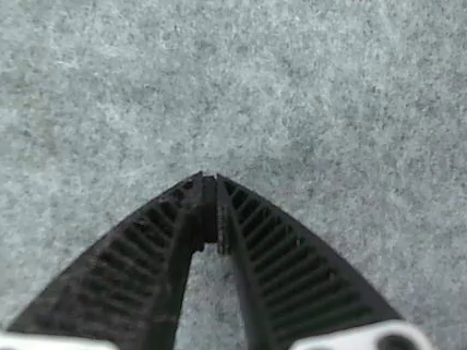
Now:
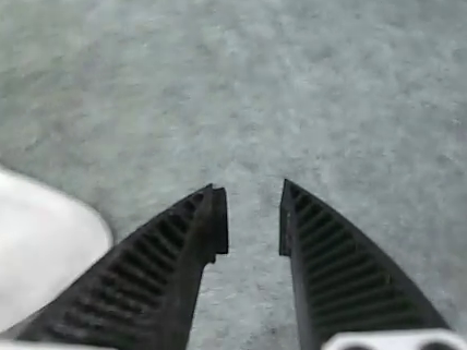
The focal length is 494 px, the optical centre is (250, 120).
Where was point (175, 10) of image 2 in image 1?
out of view
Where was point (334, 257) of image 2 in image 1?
on the gripper
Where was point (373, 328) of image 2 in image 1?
on the gripper
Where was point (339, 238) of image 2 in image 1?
on the gripper
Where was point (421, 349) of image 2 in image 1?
on the gripper
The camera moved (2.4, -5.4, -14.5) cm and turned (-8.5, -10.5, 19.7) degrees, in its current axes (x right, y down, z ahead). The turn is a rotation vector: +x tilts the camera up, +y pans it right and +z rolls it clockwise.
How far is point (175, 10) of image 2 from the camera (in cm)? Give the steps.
In image 1: out of view, so can't triangulate
Estimated depth ≈ 27.1 cm
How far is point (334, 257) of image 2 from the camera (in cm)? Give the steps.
In image 1: it moves with the camera, so can't triangulate
Estimated depth ≈ 10.3 cm
